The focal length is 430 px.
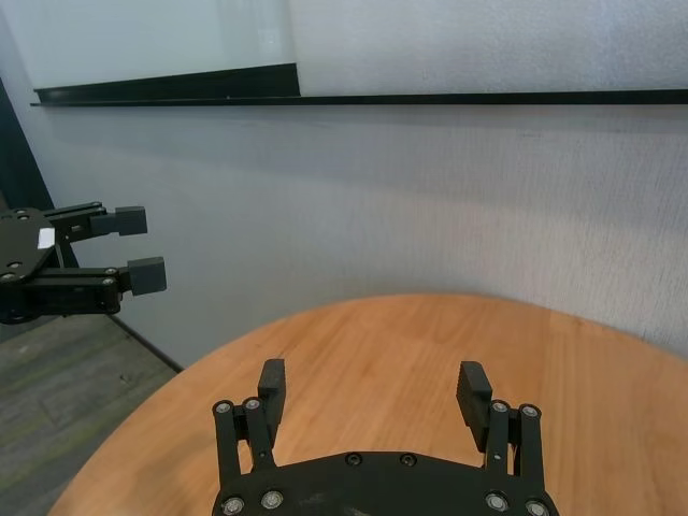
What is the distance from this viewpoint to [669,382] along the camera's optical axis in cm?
38.7

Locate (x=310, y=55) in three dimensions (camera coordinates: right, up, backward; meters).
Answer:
(-0.046, 0.278, -0.571)

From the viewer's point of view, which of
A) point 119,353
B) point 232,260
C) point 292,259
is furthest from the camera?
point 119,353

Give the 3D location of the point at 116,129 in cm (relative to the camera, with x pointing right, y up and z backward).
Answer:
(-61.7, 35.5, -114.1)

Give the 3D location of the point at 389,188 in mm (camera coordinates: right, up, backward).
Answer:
(65, 102, -601)

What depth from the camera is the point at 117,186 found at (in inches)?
51.54

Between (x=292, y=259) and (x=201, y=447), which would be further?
(x=292, y=259)

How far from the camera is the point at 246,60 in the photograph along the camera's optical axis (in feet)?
2.189

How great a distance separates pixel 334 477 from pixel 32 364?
220.9cm

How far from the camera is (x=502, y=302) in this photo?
0.532 m

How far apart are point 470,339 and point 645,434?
178mm

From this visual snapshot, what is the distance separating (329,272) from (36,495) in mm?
1207

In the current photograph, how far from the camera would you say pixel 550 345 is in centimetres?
45.0

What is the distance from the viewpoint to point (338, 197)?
2.220ft

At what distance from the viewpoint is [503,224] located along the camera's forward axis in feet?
1.661

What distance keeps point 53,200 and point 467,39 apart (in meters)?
2.100

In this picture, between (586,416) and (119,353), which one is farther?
(119,353)

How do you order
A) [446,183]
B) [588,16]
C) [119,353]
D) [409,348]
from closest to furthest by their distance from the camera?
[588,16], [409,348], [446,183], [119,353]

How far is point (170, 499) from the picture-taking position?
335mm

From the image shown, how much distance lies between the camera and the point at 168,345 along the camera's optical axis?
64.32 inches

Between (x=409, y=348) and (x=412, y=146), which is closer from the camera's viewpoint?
(x=409, y=348)

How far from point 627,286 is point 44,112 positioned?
5.940 feet

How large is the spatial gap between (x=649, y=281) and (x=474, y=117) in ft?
0.818
